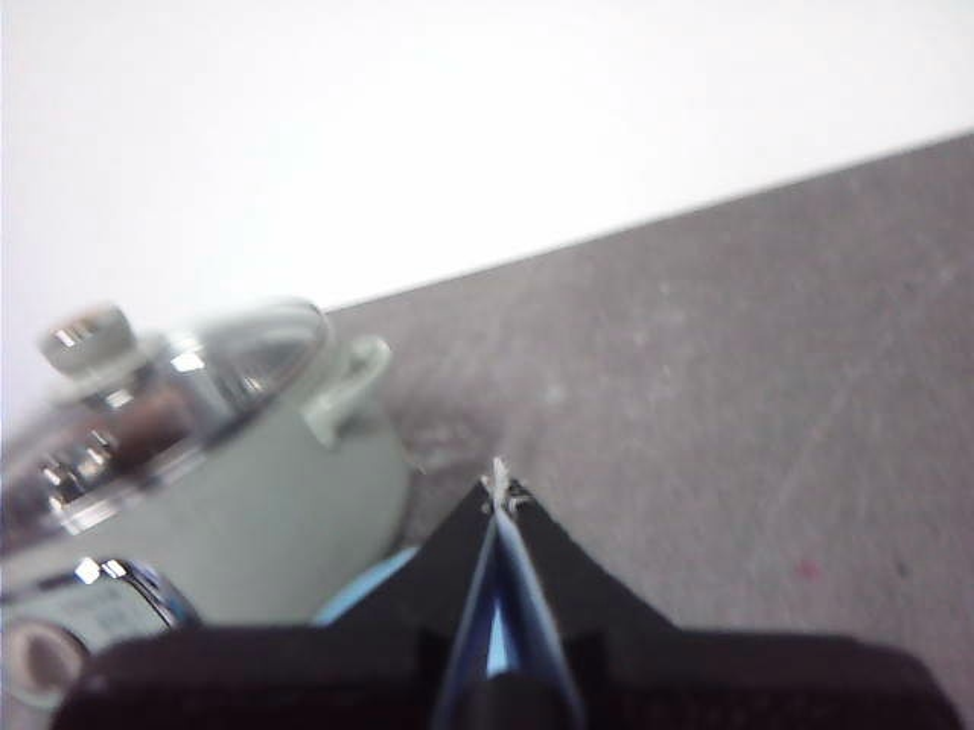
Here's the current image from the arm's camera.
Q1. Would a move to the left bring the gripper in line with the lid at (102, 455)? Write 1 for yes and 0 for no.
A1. 1

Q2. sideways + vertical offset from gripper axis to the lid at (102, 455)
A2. left 25.7cm, down 14.6cm

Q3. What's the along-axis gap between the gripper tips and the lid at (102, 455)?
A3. ~28.1cm

